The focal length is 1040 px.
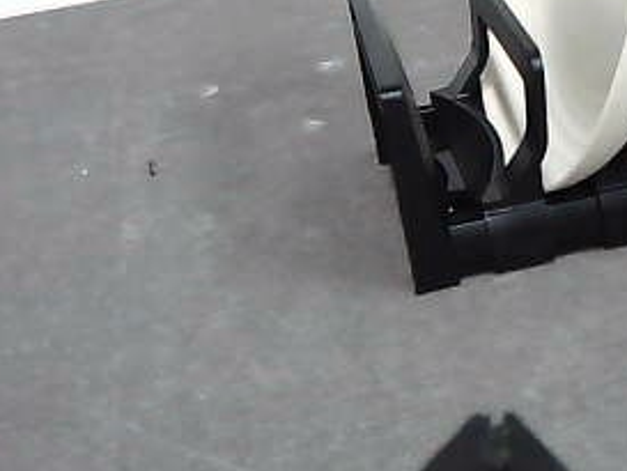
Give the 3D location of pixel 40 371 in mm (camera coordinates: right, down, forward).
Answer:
(-90, 46, 374)

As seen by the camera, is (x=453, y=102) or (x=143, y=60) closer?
(x=453, y=102)

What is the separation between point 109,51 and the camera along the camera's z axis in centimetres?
63.2

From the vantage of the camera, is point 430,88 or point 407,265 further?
point 430,88

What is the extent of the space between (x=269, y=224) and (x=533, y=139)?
0.121m

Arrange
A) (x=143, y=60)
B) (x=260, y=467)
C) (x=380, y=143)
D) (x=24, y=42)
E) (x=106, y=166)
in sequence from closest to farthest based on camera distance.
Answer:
(x=260, y=467) < (x=380, y=143) < (x=106, y=166) < (x=143, y=60) < (x=24, y=42)

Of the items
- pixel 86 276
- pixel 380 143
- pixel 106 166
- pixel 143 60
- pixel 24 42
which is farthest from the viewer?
pixel 24 42

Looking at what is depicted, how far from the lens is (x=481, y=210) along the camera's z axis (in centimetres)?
36.6

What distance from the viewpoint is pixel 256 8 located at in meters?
0.652

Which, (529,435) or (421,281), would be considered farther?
(421,281)

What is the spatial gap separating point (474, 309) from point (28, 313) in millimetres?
165

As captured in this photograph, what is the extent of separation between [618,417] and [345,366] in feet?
0.300

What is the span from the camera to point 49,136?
543mm

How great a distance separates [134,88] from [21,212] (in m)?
0.124

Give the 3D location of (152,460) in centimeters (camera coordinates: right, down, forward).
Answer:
(-4.7, 6.7, 32.2)

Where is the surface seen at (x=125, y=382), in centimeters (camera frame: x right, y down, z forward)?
(-6.1, 4.8, 35.9)

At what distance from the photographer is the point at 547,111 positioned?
37.0cm

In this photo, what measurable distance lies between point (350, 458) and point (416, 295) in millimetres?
79

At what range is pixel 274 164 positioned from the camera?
18.62 inches

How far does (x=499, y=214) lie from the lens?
0.361 metres

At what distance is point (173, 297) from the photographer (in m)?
0.396

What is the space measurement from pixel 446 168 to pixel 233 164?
0.359 feet

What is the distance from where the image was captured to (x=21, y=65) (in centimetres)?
63.8
